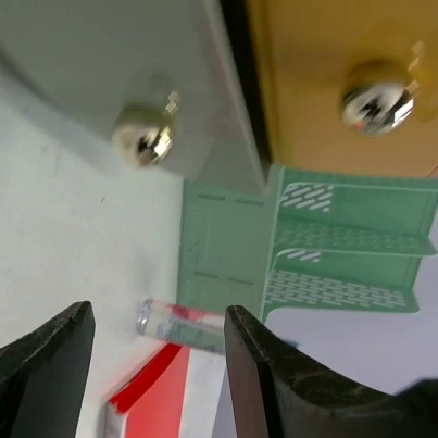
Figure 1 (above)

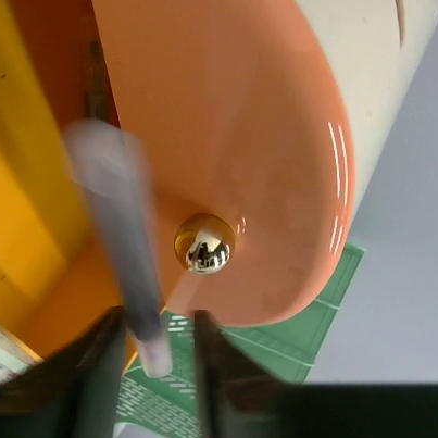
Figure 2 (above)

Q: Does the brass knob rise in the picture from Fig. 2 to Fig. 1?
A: yes
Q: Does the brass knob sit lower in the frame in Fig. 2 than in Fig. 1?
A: yes
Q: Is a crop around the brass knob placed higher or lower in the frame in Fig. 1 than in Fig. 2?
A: higher
